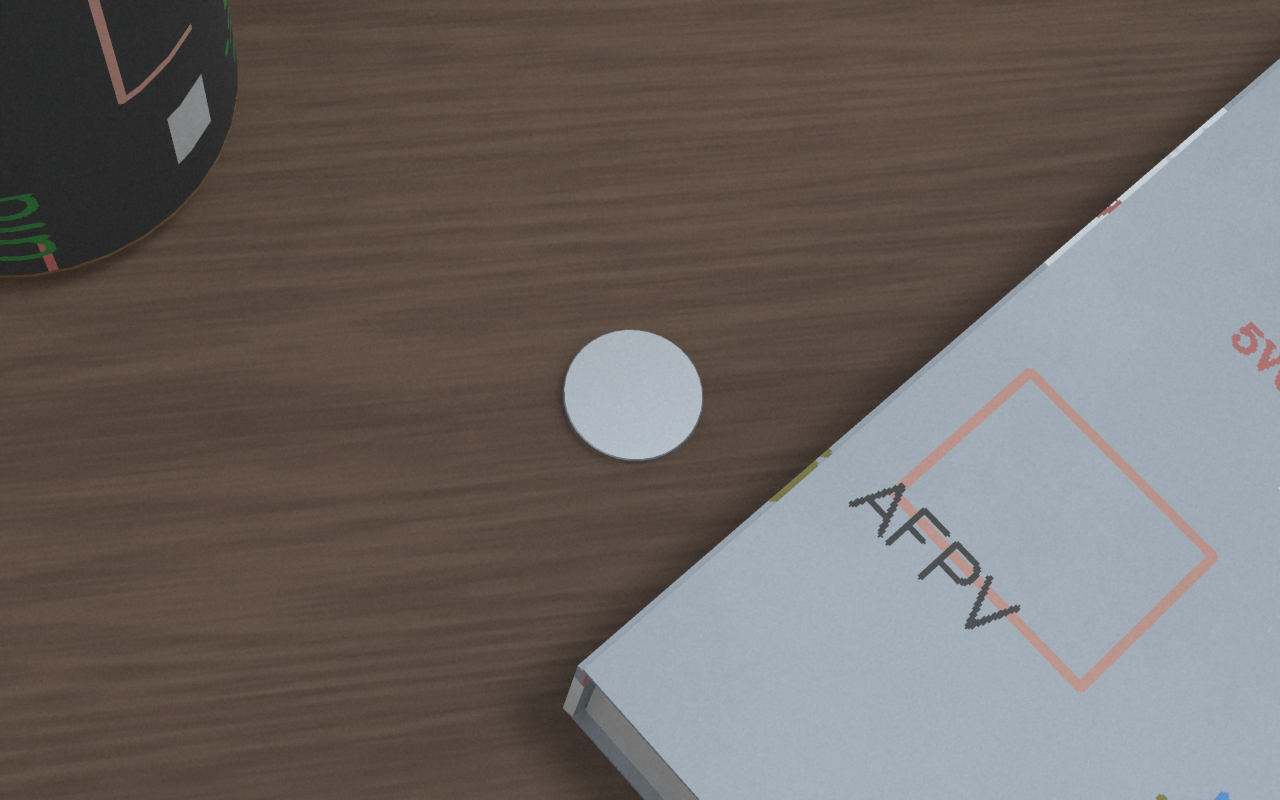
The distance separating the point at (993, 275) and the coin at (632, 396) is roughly 64 mm.
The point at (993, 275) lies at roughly 303 mm from the camera.
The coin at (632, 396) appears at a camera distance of 286 mm.
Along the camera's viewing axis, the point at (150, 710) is 263 mm out.
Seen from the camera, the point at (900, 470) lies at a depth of 258 mm.
